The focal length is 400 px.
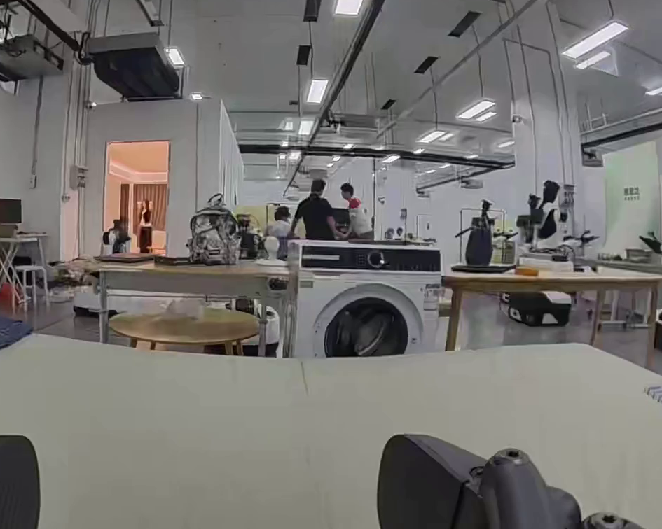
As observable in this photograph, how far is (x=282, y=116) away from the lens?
900.9 cm

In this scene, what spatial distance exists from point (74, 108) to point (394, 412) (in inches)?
259.15

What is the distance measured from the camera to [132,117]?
18.787 ft

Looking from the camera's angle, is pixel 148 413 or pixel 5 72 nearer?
pixel 148 413

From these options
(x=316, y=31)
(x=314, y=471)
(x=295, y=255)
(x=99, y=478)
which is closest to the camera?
(x=99, y=478)

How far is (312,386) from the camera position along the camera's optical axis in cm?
83.1

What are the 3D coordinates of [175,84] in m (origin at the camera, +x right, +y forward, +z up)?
(-2.366, 5.681, 2.966)

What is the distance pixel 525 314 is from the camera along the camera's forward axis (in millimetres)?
4202

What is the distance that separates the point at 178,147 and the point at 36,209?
2.53m

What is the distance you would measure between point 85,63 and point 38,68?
749 millimetres

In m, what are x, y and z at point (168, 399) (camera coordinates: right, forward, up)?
(-0.290, 0.673, -0.257)

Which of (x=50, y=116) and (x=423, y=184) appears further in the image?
(x=423, y=184)

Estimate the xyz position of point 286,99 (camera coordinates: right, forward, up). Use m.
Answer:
(-0.883, 8.953, 3.912)

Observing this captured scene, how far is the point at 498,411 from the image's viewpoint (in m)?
0.73

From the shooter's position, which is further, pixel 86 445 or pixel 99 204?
pixel 99 204

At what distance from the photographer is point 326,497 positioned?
17.88 inches

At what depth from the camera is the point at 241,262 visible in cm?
180.1

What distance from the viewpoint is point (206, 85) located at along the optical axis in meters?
8.57

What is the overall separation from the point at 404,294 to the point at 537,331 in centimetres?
328.5

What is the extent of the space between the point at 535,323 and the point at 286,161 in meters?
6.36

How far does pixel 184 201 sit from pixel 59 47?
330.9cm

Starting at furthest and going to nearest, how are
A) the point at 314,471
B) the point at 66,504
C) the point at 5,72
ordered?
the point at 5,72 > the point at 314,471 > the point at 66,504

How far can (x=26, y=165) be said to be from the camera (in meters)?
4.74
